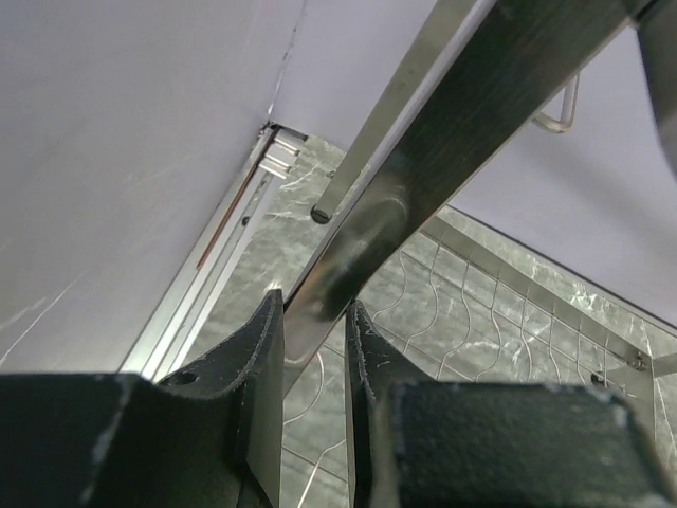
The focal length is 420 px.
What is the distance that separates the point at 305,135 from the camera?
51.1 centimetres

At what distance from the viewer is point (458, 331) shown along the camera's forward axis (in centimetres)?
45.5

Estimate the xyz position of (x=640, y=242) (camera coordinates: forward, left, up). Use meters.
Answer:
(0.523, -0.387, 0.018)

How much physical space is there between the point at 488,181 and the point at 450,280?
136 millimetres

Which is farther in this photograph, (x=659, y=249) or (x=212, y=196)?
(x=659, y=249)

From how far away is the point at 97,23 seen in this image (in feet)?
0.346

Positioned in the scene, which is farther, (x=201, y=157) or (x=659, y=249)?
(x=659, y=249)

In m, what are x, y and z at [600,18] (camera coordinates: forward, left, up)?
(0.068, -0.044, 0.040)

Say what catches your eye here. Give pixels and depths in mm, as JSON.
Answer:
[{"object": "dish rack", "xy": [444, 116], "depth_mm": 84}]

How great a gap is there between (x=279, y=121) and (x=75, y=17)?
421 mm

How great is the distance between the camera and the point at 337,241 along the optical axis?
112mm

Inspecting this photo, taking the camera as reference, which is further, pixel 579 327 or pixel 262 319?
pixel 579 327

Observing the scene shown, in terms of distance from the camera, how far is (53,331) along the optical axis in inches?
6.35

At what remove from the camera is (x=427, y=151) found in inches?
3.53

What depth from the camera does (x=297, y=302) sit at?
0.431ft

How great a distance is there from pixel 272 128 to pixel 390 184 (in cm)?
44.7

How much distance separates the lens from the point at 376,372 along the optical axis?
8.1cm

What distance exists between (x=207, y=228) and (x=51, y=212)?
1.001 ft
